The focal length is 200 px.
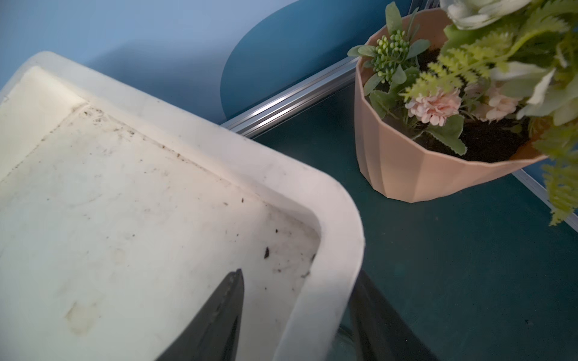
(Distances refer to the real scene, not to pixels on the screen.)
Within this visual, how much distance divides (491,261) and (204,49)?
0.48 m

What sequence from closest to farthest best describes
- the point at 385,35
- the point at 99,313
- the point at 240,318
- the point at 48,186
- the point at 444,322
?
the point at 240,318, the point at 99,313, the point at 48,186, the point at 385,35, the point at 444,322

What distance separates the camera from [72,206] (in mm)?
147

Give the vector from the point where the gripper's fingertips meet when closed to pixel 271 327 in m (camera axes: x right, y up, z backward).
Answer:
(-0.009, -0.025, -0.011)

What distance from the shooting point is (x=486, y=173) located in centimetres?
18.0

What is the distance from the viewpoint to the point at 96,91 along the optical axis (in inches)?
5.46

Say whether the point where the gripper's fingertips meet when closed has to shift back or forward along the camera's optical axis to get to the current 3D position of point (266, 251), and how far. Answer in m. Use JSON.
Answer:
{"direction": "forward", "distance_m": 0.026}

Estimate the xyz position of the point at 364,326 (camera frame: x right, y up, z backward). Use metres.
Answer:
(0.029, -0.054, -0.077)

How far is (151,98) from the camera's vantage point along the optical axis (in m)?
0.13

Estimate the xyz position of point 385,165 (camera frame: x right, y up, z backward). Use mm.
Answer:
(116, 8, -242)

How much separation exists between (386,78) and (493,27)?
0.300 feet

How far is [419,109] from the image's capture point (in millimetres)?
176

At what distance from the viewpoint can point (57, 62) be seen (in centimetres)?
16.3

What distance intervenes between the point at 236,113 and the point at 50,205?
0.921ft

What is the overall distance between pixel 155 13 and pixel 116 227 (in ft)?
0.74

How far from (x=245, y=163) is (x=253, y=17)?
0.25 metres

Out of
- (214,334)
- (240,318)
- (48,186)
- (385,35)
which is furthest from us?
(385,35)

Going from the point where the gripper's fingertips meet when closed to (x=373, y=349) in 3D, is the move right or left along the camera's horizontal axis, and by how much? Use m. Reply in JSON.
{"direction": "right", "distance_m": 0.029}

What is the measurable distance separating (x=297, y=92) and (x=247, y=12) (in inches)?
6.00

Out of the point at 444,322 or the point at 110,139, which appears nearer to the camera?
the point at 110,139

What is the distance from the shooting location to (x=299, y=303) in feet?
0.26

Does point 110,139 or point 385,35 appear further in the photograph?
point 385,35

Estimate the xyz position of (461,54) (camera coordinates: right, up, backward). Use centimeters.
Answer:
(10.6, 6.7, -12.4)

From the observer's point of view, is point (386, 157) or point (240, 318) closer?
point (240, 318)

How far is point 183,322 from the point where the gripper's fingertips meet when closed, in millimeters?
67

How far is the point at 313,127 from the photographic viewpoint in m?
0.42

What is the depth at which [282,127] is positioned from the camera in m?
0.43
